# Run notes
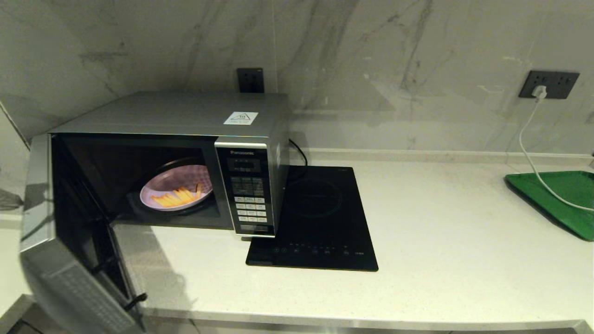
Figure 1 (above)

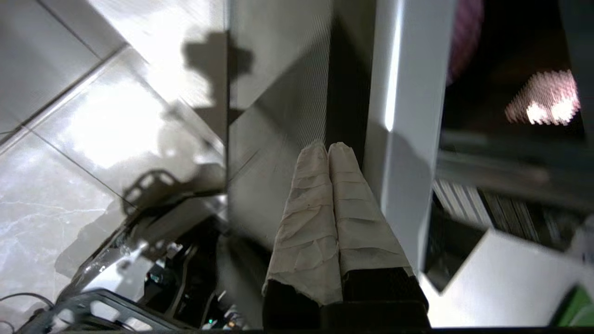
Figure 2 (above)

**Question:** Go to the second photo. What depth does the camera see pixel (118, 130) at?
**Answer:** I'd say 108.6 centimeters.

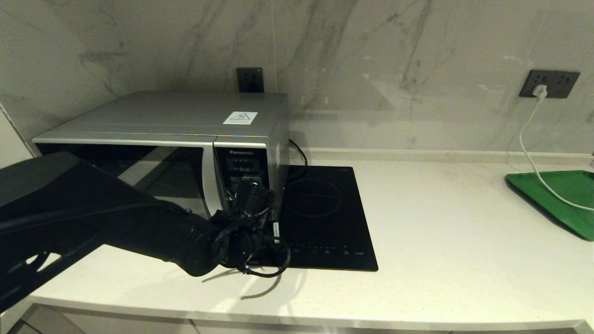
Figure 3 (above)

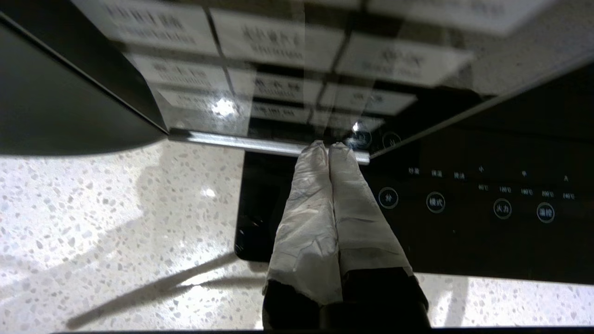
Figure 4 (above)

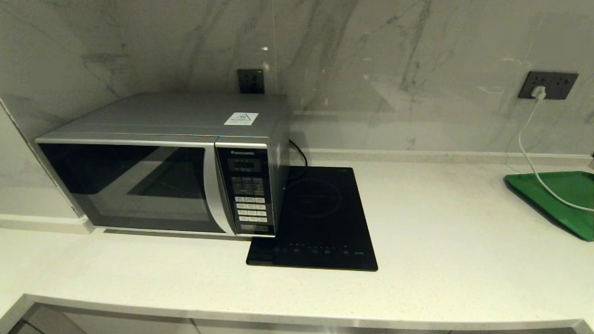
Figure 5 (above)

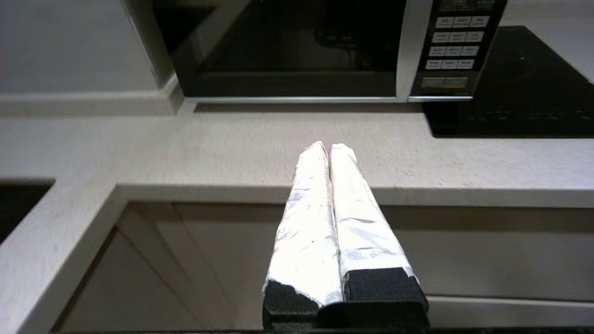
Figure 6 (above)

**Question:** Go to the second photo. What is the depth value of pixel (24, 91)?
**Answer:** Roughly 94.4 centimeters.

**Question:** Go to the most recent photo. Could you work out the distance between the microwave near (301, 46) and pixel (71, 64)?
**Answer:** That's roughly 42.5 centimeters.

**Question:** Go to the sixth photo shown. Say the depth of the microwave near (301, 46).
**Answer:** The microwave near (301, 46) sits about 46.3 centimeters away.

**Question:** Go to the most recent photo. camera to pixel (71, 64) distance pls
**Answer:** Around 54.1 centimeters.

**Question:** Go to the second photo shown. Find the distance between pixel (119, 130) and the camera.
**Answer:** Close to 108.5 centimeters.

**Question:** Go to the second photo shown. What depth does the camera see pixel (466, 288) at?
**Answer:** The depth is 67.5 centimeters.

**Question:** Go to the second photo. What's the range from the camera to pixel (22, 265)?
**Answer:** It's about 105.8 centimeters away.

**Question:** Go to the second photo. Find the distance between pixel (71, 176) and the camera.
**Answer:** It's 106.2 centimeters away.

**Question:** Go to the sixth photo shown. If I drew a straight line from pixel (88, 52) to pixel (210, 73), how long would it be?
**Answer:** Approximately 22.2 centimeters.

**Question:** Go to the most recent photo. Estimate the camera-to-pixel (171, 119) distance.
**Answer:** 55.4 centimeters or so.

